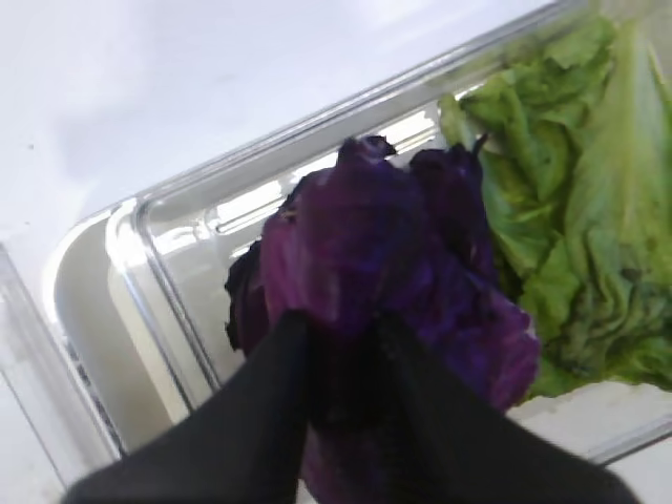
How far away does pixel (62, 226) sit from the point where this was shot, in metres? 0.203
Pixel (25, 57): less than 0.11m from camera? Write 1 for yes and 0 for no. 0
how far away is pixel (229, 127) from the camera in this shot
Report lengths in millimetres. 203
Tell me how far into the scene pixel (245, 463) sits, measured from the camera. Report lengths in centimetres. 6.0
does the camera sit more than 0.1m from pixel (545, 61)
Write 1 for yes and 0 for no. 1
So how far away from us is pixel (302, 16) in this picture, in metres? 0.202
